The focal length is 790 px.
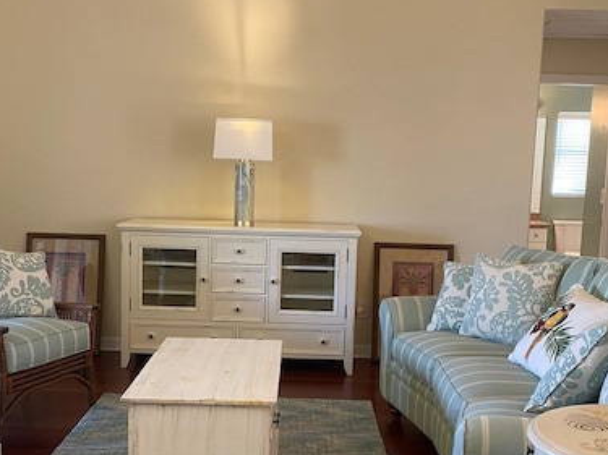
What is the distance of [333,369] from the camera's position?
4.74 m

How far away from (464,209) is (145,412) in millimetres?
3034

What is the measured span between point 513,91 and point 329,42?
1.15 m

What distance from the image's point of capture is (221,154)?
4517 millimetres

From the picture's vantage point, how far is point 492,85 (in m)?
4.92

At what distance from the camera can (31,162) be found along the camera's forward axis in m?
4.96

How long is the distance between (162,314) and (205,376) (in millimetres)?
1976

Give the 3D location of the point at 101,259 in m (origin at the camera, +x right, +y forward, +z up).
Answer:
(-1.27, 4.93, -0.20)

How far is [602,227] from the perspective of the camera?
245 inches

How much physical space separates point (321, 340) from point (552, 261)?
1.54 m

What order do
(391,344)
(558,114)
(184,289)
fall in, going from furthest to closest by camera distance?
(558,114), (184,289), (391,344)

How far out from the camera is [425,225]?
5.01 meters

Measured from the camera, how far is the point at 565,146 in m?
8.49

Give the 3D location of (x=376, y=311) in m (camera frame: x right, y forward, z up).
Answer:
(0.46, 5.00, -0.53)

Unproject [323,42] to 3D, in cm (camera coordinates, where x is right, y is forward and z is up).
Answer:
(12, 490, 112)

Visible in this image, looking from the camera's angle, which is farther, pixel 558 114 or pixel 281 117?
pixel 558 114

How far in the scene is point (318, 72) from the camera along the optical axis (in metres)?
4.92

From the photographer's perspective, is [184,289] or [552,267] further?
[184,289]

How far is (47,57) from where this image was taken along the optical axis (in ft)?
16.1

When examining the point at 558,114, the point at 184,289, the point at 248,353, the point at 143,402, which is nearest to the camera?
the point at 143,402

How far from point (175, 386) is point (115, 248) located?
8.42ft

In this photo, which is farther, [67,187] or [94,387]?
[67,187]

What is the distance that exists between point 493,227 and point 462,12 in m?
1.32
